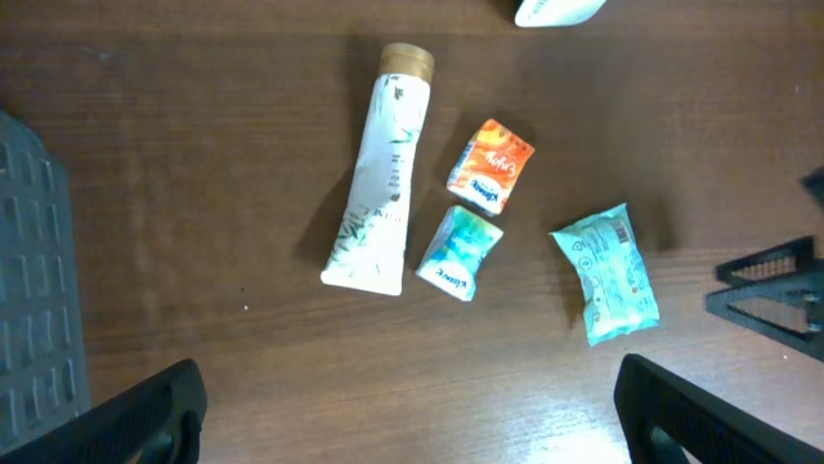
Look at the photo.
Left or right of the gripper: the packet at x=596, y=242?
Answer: right
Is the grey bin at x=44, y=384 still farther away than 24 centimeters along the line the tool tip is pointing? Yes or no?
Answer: no
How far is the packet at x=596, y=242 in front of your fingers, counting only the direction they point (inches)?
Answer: 11.1 inches
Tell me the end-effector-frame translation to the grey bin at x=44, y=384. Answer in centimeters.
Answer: left 23.3 centimeters, down 12.9 centimeters, forward 12.2 centimeters
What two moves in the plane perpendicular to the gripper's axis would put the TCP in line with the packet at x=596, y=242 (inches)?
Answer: right 6.9 inches, down 4.4 inches
